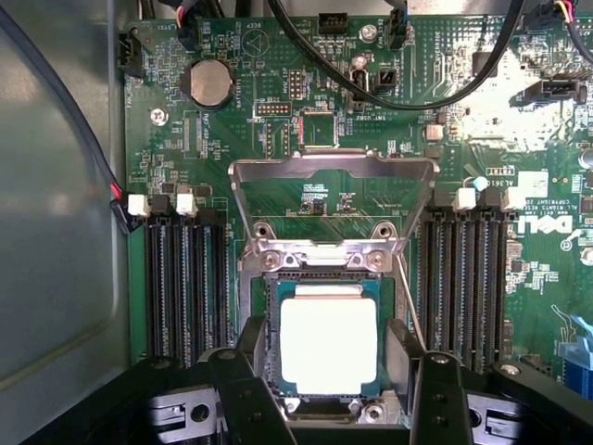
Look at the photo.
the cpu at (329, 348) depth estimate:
163 millimeters
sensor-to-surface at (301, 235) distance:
169 millimeters
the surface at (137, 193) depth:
170 millimeters
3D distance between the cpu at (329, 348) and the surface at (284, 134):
98 millimeters
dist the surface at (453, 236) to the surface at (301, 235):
68 millimeters
